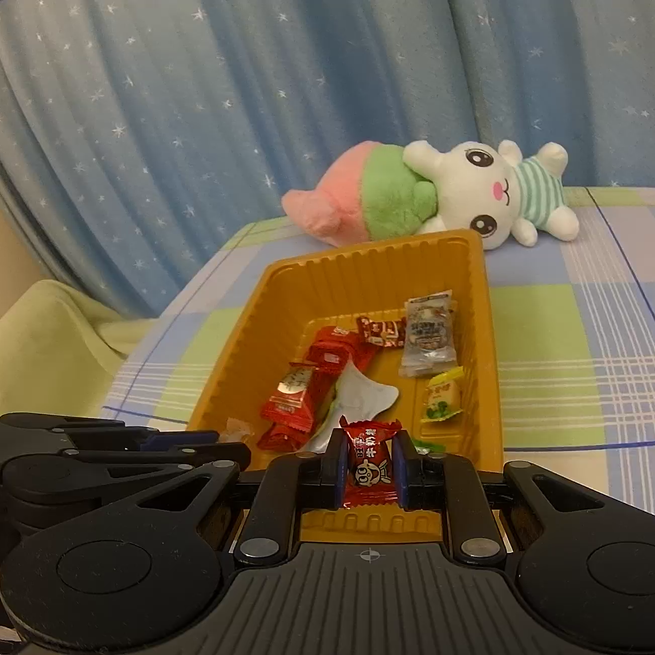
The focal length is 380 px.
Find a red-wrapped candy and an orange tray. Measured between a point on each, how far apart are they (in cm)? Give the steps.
Red-wrapped candy: at (369, 485), depth ≈ 12.5 cm
Orange tray: at (301, 294), depth ≈ 38.0 cm
Difference across the image ≈ 12.4 cm
Depth difference = 38.0 - 12.5 = 25.5 cm
Straight-line distance = sqrt(difference across the image^2 + depth difference^2) = sqrt(12.4^2 + 25.5^2) = 28.4 cm
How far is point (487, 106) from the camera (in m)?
0.458
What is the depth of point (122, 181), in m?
0.767
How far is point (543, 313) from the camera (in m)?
0.313
